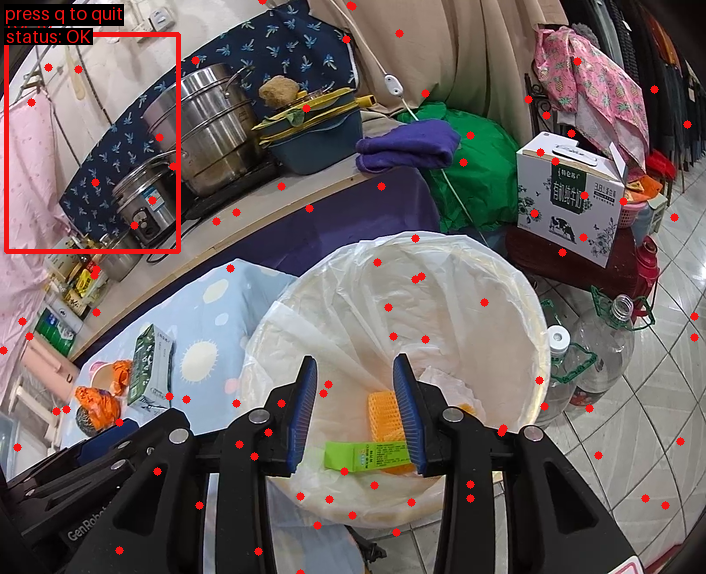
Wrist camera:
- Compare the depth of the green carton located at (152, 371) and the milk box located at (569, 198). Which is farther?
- The milk box.
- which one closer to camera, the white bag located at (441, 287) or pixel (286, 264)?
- The white bag located at (441, 287).
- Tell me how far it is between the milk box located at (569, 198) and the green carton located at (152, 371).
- 0.794 m.
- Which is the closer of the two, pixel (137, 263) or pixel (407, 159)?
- Pixel (407, 159).
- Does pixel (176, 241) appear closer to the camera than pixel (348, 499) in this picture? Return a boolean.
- False
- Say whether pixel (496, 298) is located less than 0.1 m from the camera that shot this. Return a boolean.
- False
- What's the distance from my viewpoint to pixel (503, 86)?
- 0.599 m.
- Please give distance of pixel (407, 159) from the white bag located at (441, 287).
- 0.251 m.
